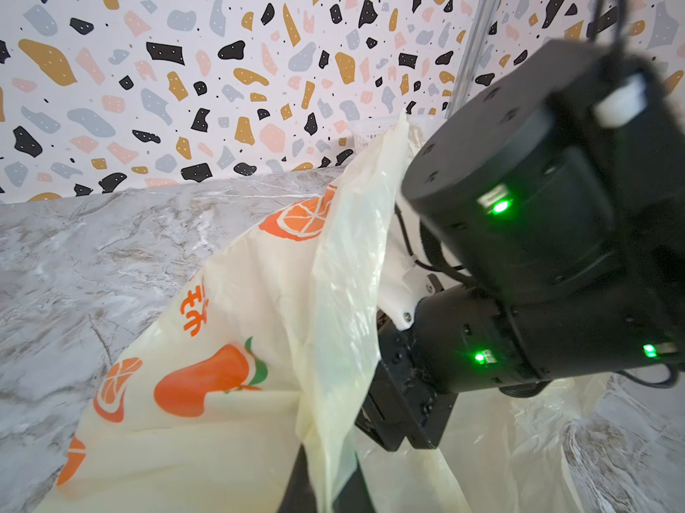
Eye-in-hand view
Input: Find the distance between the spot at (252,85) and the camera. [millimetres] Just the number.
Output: 566
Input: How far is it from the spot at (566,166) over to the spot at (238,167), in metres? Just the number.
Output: 0.646
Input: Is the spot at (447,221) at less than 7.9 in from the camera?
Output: yes
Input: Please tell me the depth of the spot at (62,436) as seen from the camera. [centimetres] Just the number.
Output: 23.0
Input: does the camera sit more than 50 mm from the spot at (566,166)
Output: yes
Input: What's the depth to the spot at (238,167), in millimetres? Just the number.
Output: 636
